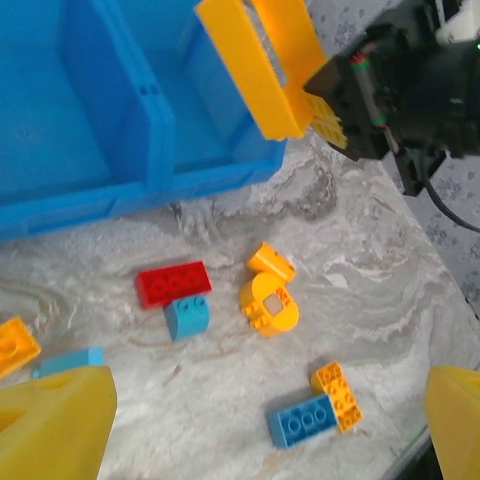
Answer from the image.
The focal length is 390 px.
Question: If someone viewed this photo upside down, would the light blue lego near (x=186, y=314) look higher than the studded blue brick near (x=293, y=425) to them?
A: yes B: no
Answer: B

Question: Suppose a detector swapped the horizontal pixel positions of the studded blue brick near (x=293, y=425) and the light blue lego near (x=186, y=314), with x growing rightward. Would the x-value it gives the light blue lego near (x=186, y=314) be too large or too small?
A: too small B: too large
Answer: B

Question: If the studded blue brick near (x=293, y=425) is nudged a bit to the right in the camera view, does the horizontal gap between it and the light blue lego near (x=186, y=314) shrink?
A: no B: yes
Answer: A

